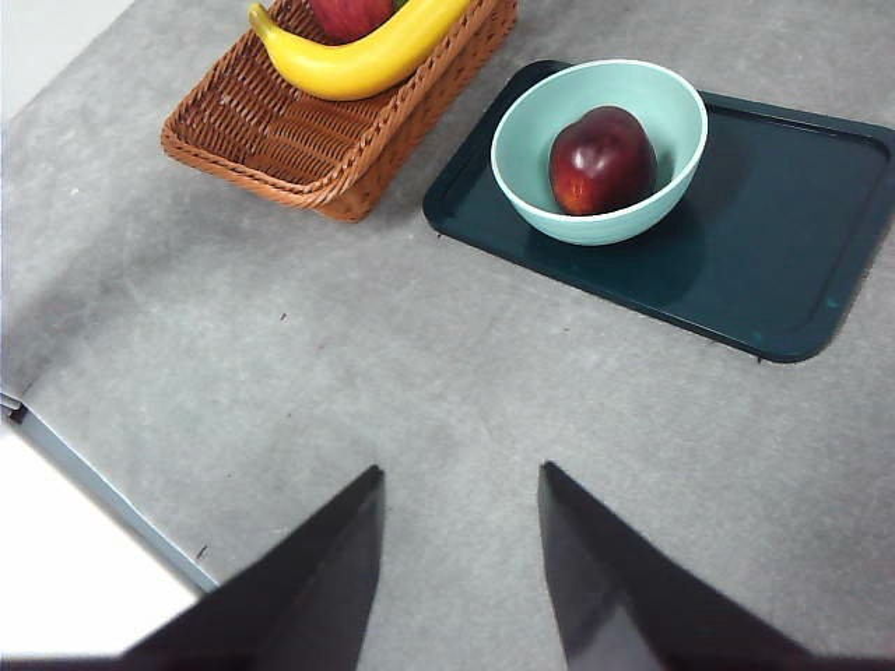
Prompt: Check whether the width of the teal bowl at pixel (657, 210) is under 60 millimetres. True or false?
Response: false

Prompt: The plum at pixel (602, 157) and the basket at pixel (301, 133): which of them is farther from the lens?
Response: the basket

